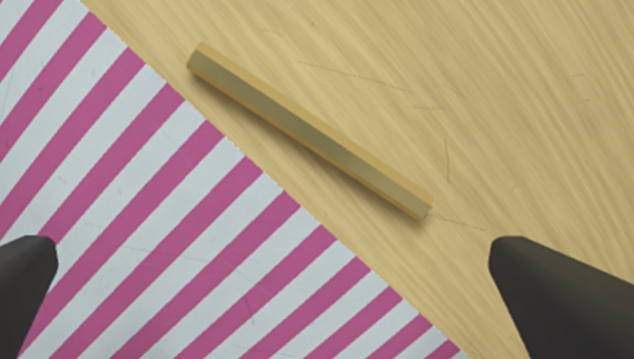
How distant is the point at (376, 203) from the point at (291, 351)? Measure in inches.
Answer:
2.1 inches
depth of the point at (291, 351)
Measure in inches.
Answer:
6.9 inches
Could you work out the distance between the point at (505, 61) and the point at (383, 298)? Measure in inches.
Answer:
2.9 inches
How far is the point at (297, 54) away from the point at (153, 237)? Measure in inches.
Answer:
2.5 inches
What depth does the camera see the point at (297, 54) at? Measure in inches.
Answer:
5.8 inches
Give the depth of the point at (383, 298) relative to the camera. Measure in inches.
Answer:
6.7 inches
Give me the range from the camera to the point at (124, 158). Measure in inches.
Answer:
6.0 inches
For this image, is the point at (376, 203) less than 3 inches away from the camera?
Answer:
No
